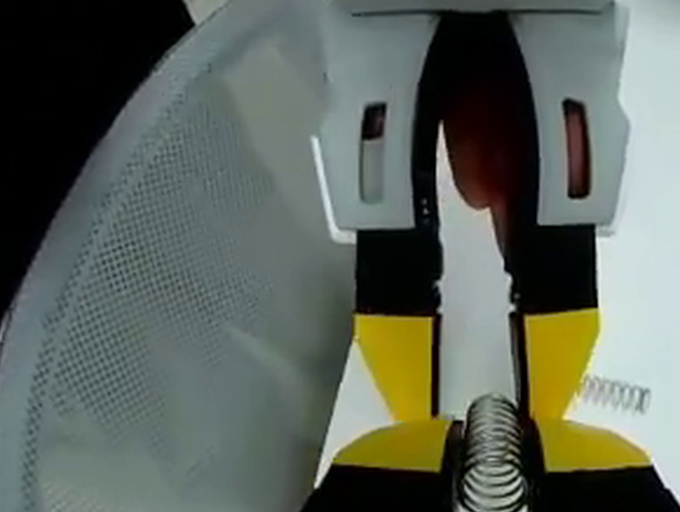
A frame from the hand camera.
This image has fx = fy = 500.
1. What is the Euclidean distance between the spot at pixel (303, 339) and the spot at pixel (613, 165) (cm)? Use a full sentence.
Taking depth into account, the spot at pixel (303, 339) and the spot at pixel (613, 165) are 31.4 centimeters apart.
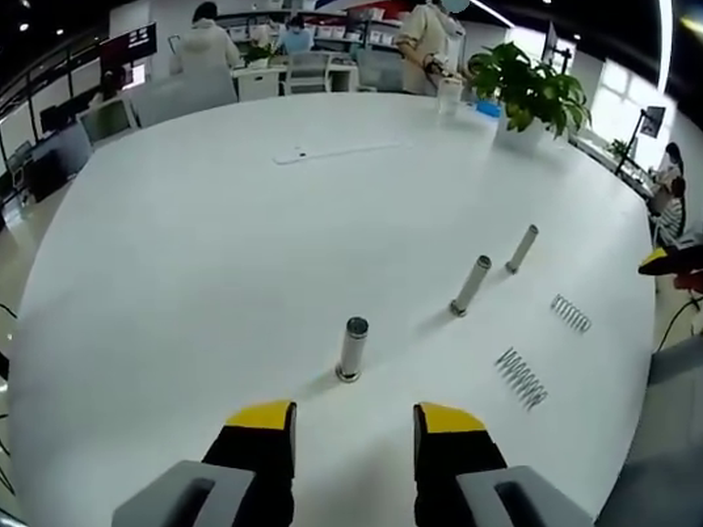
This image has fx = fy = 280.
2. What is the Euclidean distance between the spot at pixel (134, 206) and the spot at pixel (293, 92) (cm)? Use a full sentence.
Taking depth into account, the spot at pixel (134, 206) and the spot at pixel (293, 92) are 278.7 centimeters apart.
